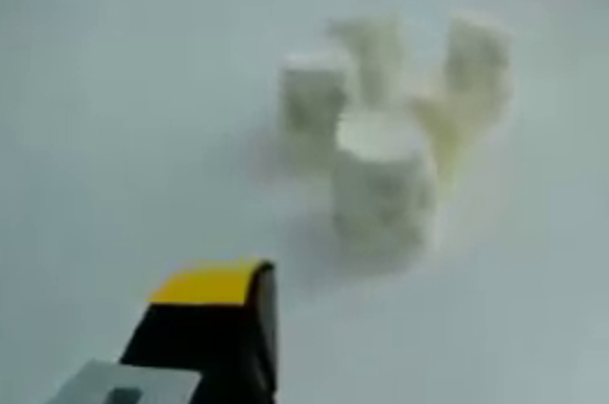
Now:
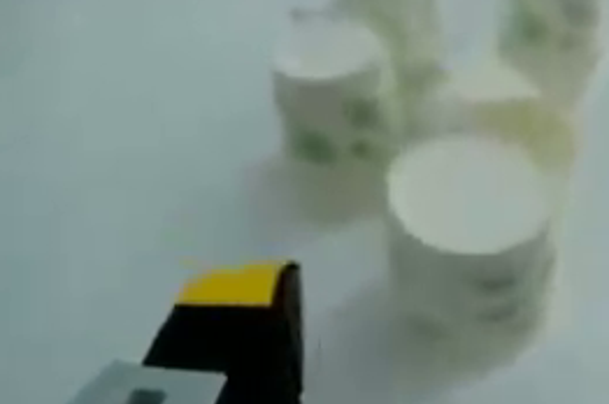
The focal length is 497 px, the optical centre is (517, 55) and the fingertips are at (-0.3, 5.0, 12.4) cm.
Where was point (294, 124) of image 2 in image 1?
[287, 133]
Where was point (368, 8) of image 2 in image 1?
[351, 47]
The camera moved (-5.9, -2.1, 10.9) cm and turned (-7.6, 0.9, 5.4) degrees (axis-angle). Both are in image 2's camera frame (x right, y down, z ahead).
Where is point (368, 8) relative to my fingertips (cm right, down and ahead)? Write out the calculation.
Match in image 1: (351, 47)
Lens distortion: too large to triangulate
Estimated depth ≈ 24.4 cm
Right of the camera ≈ -7.6 cm
Down from the camera ≈ -2.4 cm
From the fingertips = (right, down, depth) - fingertips = (-7.6, -2.4, 24.4) - (-0.3, 5.0, 12.4) = (-7.3, -7.4, 12.0) cm
Between the fingers? no
